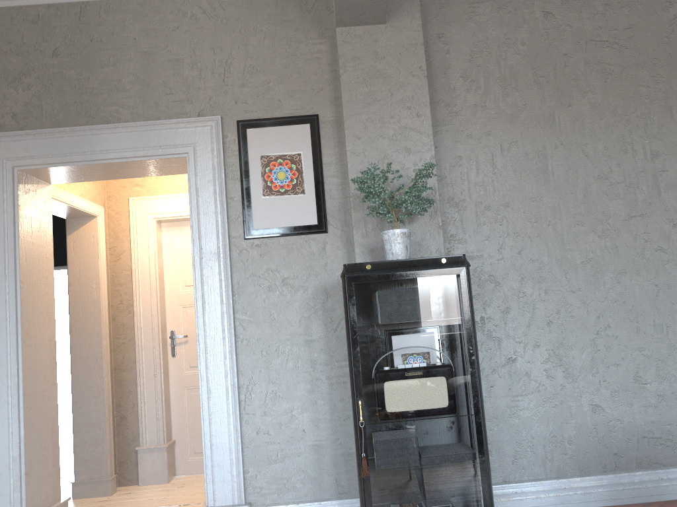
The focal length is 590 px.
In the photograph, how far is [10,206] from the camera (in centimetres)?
319

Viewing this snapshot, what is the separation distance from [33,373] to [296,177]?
1.81 meters

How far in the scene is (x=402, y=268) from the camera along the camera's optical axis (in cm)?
259

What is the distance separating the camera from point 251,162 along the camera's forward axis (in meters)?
3.25

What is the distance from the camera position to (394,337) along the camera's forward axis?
8.39ft

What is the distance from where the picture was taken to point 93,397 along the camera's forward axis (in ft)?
15.2

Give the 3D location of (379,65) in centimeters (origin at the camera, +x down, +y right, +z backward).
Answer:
(-100, 8, -312)

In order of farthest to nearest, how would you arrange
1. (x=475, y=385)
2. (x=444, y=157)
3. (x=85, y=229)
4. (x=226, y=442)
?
(x=85, y=229) > (x=444, y=157) > (x=226, y=442) > (x=475, y=385)

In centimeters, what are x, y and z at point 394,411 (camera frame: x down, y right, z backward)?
(68, 13, -252)

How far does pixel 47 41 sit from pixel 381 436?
112 inches

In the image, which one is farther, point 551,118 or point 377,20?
point 551,118

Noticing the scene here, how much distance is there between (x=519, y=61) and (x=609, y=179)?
838 mm

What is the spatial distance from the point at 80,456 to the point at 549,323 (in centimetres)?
371

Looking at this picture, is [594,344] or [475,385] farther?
[594,344]

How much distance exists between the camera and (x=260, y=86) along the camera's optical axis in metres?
3.31

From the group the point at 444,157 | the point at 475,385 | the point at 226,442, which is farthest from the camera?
the point at 444,157

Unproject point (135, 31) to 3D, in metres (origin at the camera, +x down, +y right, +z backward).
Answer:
(-1.26, -1.30, -3.33)

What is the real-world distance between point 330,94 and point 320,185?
53cm

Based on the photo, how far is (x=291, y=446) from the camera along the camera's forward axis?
3104mm

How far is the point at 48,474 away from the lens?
3.30 metres

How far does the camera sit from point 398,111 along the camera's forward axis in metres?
3.10

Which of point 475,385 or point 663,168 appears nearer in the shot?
point 475,385

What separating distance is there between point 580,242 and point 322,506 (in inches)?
78.1
